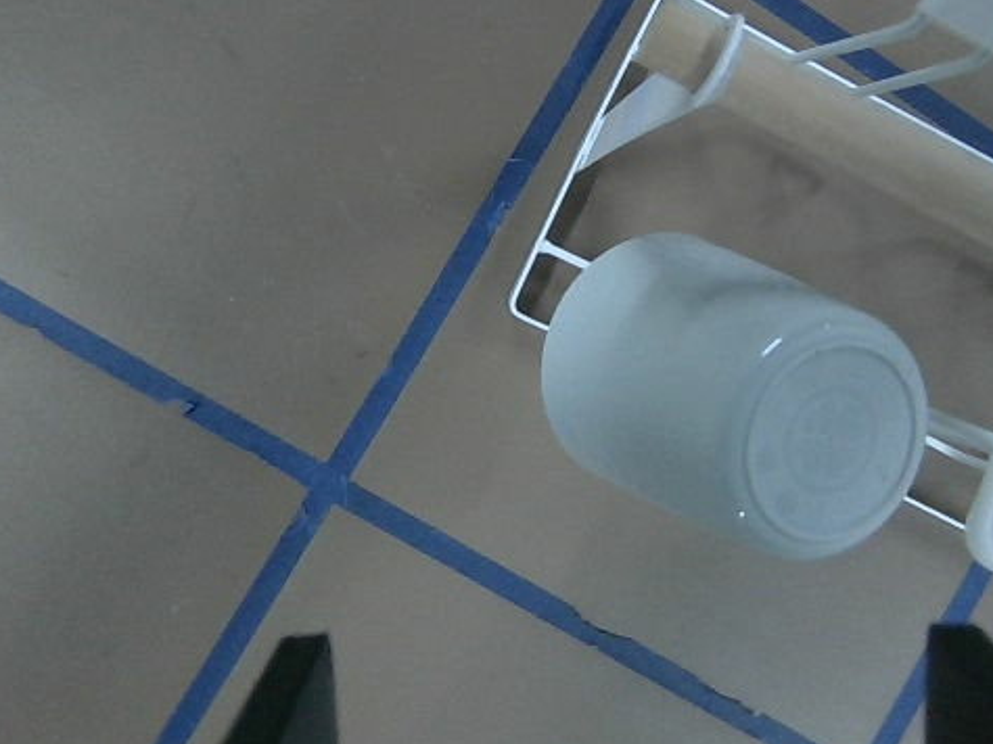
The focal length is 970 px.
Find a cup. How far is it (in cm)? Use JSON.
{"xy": [736, 396], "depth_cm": 20.4}
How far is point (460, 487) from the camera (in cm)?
35.9
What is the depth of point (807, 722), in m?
0.377
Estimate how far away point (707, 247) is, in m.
0.266
